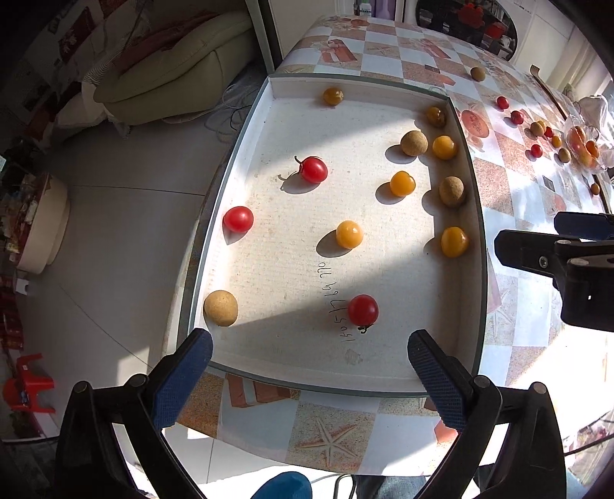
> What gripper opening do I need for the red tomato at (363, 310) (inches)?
approx. 0.9 inches
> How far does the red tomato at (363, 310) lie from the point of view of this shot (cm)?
approx. 15.2 centimetres
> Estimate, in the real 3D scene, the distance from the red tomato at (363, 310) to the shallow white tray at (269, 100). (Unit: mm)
approx. 238 millimetres
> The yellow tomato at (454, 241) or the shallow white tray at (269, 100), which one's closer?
the yellow tomato
